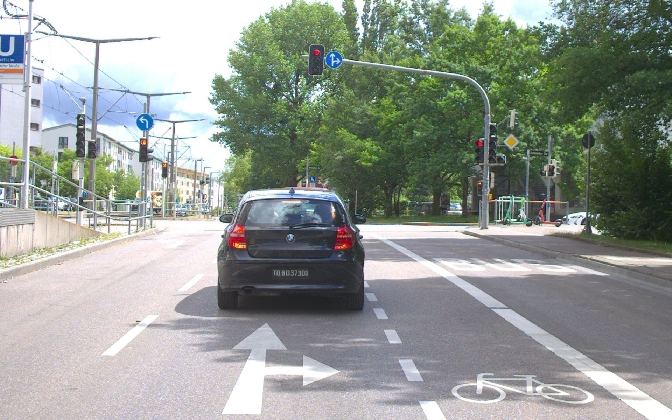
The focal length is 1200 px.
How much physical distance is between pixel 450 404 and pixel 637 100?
62.9 feet

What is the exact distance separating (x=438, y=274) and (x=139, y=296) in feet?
19.5

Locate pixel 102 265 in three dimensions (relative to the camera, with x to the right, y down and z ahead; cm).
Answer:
(-417, 106, 2162)

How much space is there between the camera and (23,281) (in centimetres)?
1757

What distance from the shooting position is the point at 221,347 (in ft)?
36.7

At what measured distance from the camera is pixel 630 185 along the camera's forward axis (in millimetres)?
32566

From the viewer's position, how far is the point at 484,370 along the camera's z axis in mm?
9862

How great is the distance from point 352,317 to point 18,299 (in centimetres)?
449

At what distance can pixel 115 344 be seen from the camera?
11.1 metres

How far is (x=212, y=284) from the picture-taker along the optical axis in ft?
57.7

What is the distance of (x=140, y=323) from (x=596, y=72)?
1607cm

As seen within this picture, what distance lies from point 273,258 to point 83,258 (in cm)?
1048

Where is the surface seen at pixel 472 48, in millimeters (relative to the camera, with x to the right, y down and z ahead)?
(8215, -9238, 70975)

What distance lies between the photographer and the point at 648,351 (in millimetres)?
11171

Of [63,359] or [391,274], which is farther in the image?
[391,274]

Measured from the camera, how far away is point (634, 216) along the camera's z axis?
111 ft

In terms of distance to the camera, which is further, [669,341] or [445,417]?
[669,341]

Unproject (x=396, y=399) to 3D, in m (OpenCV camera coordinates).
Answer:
(0.45, 1.38, 8.57)

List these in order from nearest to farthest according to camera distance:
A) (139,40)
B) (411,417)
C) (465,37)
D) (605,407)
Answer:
1. (411,417)
2. (605,407)
3. (139,40)
4. (465,37)

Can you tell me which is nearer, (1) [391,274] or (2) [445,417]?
(2) [445,417]

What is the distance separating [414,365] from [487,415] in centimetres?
221

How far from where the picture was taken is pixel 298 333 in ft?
39.6

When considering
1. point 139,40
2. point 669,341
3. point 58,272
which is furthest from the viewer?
point 139,40
